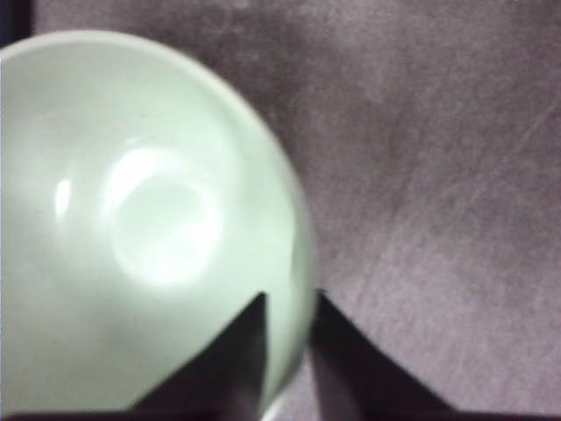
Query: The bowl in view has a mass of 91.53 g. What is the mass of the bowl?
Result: The bowl has a mass of 91.53 g.
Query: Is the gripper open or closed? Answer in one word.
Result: Closed
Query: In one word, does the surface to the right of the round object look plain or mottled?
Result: Mottled
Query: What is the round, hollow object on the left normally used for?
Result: It is normally used for holding food.
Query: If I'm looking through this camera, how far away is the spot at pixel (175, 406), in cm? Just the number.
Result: 6.8
